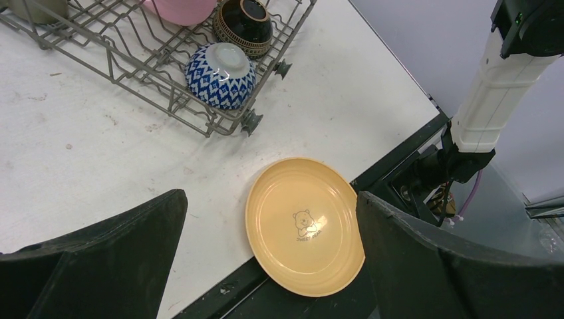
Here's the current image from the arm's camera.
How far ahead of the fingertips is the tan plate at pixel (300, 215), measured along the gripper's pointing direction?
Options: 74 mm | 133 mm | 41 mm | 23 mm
133 mm
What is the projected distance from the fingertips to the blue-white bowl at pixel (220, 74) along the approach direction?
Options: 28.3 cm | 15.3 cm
28.3 cm
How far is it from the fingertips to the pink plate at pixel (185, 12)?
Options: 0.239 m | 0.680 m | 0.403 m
0.403 m
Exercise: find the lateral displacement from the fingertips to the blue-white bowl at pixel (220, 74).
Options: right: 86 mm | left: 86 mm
left: 86 mm
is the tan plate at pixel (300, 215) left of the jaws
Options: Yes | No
No
